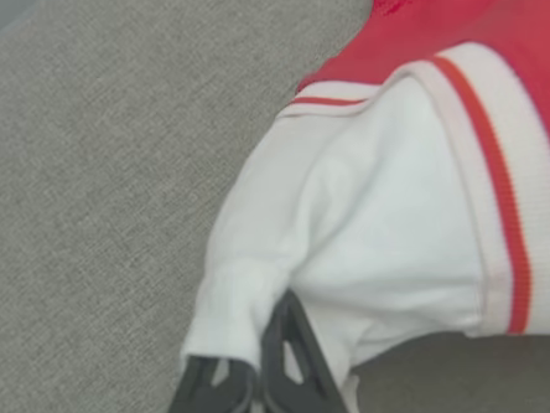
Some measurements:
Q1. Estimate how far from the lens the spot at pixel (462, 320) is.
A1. About 11.4 cm.

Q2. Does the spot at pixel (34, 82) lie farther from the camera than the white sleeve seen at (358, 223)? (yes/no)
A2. Yes.

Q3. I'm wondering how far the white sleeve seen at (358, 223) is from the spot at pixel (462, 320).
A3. About 2.9 cm.

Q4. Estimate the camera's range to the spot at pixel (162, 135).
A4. About 24.0 cm.

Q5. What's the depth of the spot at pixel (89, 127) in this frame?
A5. About 25.1 cm.

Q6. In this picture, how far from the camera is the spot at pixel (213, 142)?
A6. About 23.4 cm.

